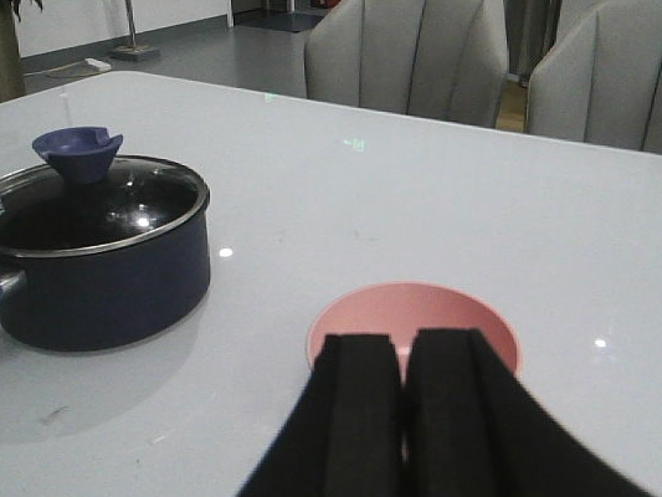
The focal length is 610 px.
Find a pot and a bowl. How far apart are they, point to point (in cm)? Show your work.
Pot: pixel (103, 261), depth ≈ 41.6 cm
Bowl: pixel (399, 308), depth ≈ 43.6 cm
Offset across the image ≈ 20.3 cm
Depth offset = 43.6 - 41.6 = 2.0 cm
Straight-line distance = √(offset across the image² + depth offset²) = √(20.3² + 2.0²) = 20.4 cm
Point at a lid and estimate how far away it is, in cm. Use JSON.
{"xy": [49, 218], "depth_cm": 43.2}
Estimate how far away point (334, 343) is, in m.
0.11
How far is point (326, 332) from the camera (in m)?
0.40
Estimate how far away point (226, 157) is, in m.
0.79
